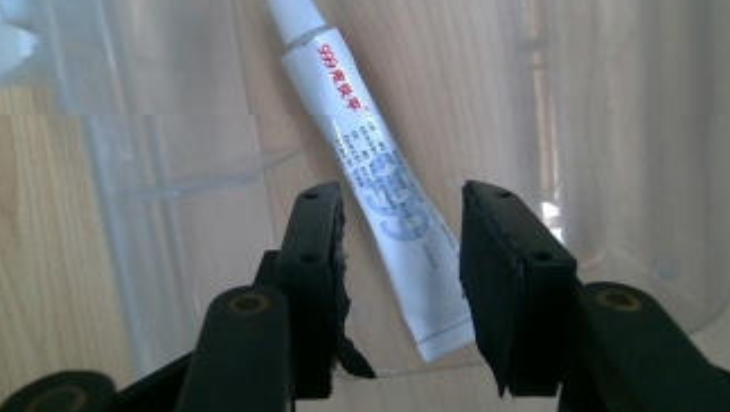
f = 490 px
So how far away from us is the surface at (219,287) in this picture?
That's 18.7 centimetres.
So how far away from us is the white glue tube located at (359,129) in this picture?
That's 15.3 centimetres.
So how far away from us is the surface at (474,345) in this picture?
That's 19.4 centimetres.
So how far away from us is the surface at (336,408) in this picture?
That's 19.8 centimetres.
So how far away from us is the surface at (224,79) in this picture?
That's 17.2 centimetres.
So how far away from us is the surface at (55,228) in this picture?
That's 18.1 centimetres.
